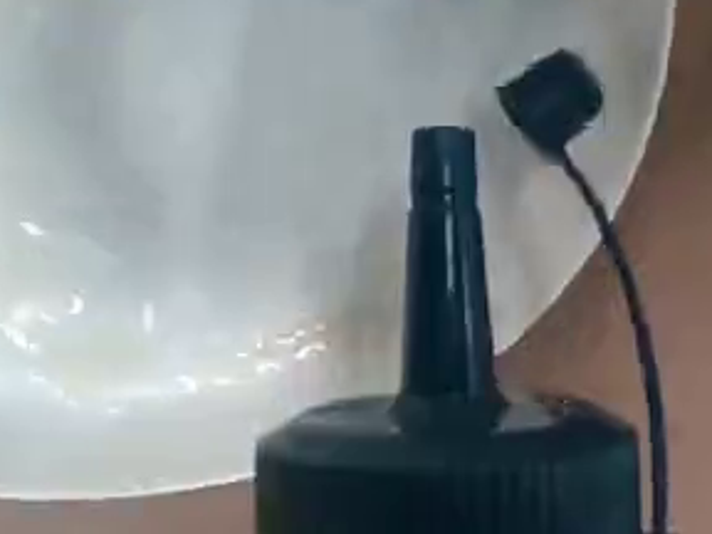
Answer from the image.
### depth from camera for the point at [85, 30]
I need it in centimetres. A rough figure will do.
17 centimetres or so.

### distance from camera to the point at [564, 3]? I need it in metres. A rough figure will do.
Close to 0.15 metres.

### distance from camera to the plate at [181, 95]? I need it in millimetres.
Its depth is about 175 millimetres.

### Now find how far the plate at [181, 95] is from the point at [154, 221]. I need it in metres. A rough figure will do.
Around 0.03 metres, point to point.

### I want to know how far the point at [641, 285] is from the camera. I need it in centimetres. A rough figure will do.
22 centimetres, roughly.

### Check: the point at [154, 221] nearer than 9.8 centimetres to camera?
no

